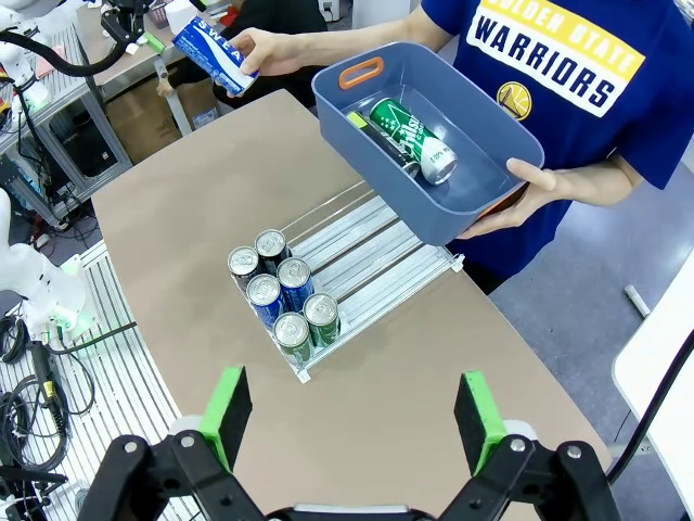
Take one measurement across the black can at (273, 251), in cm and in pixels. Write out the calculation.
Real span ≈ 4.6 cm
Edge pixels: (260, 257), (286, 246)
Apparent span = √((286 - 260)² + (257 - 246)²) = 28 px
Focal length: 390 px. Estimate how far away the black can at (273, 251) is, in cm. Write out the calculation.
Depth = focal length · real span / apparent span = 390 · 4.6 / 28 = 64.1 cm
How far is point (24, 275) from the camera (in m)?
0.640
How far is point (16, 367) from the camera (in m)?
0.765
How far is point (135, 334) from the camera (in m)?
0.821
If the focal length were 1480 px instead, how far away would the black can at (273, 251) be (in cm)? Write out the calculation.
Depth = focal length · real span / apparent span = 1480 · 4.6 / 28 = 243.1 cm
